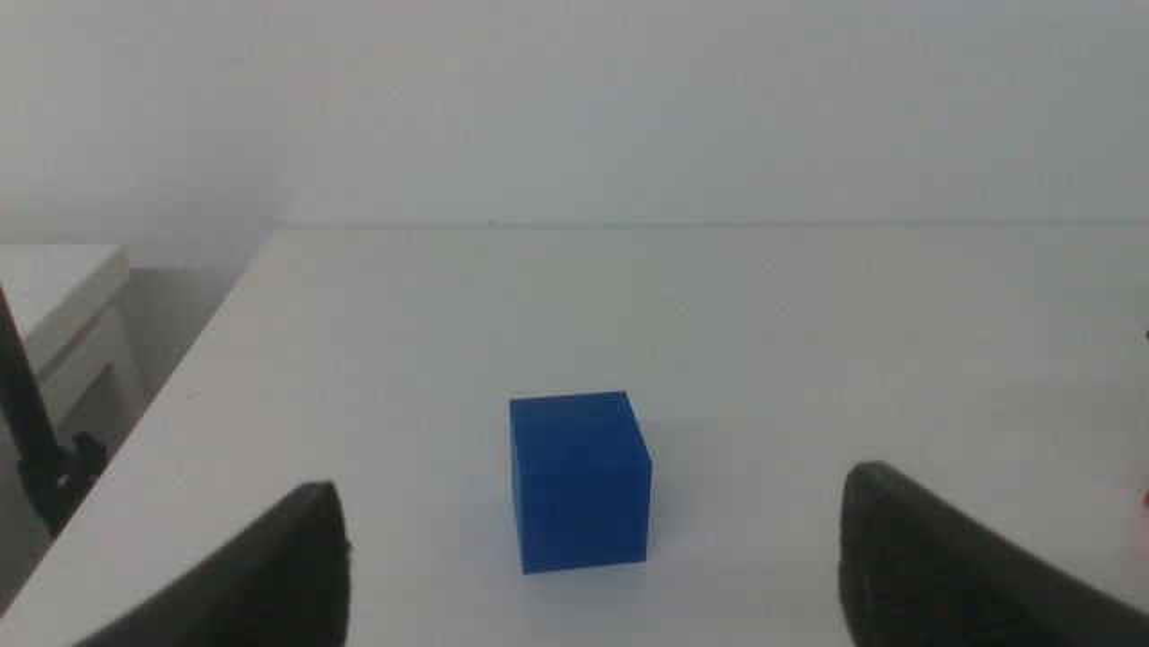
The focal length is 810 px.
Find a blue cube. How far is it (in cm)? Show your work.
Pixel: (578, 475)
Edge pixels: (575, 396), (588, 566)
Apparent size = sqrt((588 - 575)**2 + (566 - 396)**2) = 170 px
Physical size ~ 6.9 cm
Depth = focal length * physical size / apparent size = 810 * 6.9 / 170 = 32.9 cm
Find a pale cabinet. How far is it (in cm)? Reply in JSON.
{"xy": [54, 342], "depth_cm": 51.8}
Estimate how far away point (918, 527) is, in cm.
9.5
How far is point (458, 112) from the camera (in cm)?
59.5
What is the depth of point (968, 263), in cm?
58.8
